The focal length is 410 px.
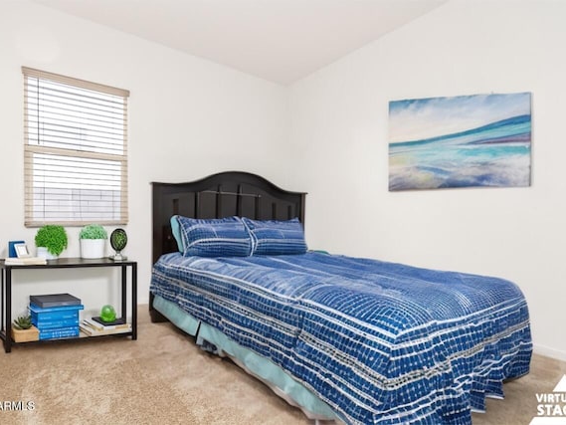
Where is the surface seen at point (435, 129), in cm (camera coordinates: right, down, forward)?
(121, -66, 328)

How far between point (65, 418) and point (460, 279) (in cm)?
197

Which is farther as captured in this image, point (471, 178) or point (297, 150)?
point (297, 150)

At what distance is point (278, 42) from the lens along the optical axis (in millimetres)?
3773

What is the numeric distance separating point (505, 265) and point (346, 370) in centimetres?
195

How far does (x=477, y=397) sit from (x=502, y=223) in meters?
1.56

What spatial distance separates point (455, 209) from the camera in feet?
10.4

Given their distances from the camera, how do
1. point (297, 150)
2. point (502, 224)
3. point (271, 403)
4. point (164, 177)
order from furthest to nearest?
point (297, 150)
point (164, 177)
point (502, 224)
point (271, 403)

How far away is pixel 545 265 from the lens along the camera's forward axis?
107 inches

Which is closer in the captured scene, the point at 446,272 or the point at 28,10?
the point at 446,272

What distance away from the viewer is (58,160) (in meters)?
3.26

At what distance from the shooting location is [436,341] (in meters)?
1.50

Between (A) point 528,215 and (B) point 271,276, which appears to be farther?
(A) point 528,215

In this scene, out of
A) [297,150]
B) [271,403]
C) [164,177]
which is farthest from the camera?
[297,150]

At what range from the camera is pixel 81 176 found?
3.37 m

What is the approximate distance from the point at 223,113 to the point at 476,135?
2.42m

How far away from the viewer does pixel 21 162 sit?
3072 millimetres

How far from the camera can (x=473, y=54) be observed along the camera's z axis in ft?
10.0

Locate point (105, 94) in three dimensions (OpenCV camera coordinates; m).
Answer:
(-1.50, -1.00, 3.49)

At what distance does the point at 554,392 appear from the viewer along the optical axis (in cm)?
210

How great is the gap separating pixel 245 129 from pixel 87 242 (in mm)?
2057

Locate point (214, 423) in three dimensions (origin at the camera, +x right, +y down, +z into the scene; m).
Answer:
(-0.29, 0.88, 1.72)

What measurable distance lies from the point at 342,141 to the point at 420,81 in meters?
0.98
